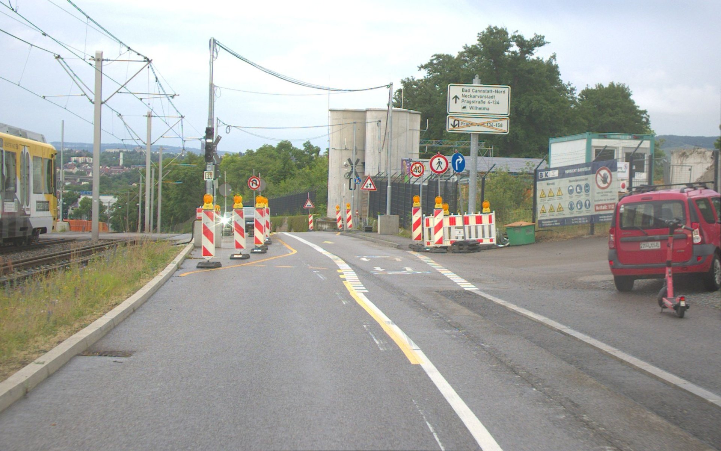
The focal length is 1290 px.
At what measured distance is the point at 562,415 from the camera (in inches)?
375

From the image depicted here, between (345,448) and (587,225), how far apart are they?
97.0ft

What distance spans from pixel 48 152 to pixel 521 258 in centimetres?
1612

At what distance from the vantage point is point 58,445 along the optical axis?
8096mm

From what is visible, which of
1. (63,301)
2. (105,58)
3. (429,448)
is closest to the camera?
(429,448)

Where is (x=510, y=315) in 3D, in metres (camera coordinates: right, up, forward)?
(2.12, -1.30, 17.94)

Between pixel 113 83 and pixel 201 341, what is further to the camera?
pixel 113 83

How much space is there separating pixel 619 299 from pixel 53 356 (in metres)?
11.3

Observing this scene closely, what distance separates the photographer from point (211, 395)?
33.8ft

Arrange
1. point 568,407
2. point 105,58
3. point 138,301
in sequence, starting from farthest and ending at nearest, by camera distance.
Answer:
point 105,58
point 138,301
point 568,407

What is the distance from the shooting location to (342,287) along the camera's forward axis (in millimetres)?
23547

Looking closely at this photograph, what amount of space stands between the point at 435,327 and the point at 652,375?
16.2 ft

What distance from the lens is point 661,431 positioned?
29.3 ft

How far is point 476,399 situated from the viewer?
10375mm

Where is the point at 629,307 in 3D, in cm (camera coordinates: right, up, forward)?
(403, -128, 1908)

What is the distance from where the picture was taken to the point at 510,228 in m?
41.2

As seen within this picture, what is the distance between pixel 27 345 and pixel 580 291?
492 inches

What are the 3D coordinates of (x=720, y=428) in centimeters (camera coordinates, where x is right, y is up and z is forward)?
(253, -144, 899)

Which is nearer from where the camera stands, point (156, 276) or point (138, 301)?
point (138, 301)

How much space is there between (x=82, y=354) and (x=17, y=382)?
2.04m

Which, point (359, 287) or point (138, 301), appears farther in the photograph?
point (359, 287)

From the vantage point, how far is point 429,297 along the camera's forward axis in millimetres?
21020

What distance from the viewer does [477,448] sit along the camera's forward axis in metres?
8.18
